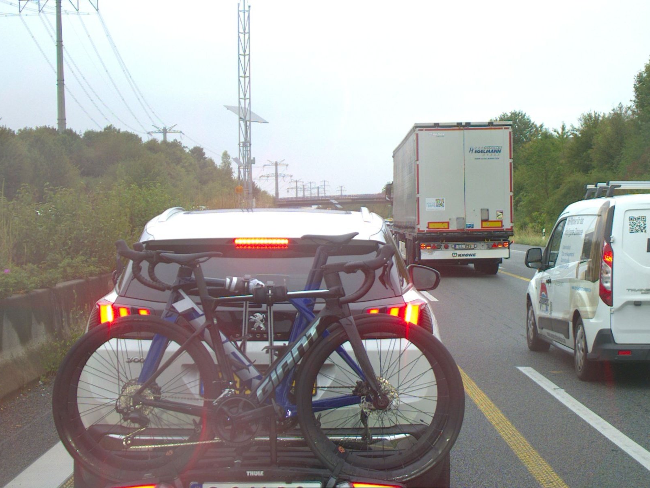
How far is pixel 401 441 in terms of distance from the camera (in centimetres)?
604

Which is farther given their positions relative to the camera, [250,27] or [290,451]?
[250,27]

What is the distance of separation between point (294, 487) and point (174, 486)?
485 millimetres

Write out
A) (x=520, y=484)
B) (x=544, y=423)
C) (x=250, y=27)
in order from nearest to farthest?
(x=520, y=484)
(x=544, y=423)
(x=250, y=27)

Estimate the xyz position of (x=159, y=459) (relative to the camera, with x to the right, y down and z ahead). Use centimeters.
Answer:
(-66, 86, 561)

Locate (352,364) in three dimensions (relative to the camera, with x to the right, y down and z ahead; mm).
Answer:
(112, 501, 5815)

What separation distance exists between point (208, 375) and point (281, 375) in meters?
0.50

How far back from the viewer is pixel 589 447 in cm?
943

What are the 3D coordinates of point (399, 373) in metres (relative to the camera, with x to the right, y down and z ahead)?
(0.33, 0.57, 6.23)

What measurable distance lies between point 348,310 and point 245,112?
6248cm

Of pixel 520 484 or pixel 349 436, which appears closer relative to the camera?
pixel 349 436

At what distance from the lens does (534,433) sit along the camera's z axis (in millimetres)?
10034

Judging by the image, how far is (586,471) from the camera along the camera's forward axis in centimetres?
849

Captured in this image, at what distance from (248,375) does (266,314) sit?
0.95 feet

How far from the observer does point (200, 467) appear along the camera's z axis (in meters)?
5.58

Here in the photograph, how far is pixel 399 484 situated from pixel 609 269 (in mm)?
7280

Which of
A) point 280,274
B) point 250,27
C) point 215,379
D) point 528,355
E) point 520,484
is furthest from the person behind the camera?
point 250,27

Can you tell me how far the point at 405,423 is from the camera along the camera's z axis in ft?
19.3

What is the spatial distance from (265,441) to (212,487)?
27cm

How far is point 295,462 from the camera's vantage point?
18.0 ft

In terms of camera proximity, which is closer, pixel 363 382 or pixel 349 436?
pixel 363 382

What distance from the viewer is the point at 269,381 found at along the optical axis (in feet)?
20.5

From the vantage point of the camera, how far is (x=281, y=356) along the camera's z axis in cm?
580
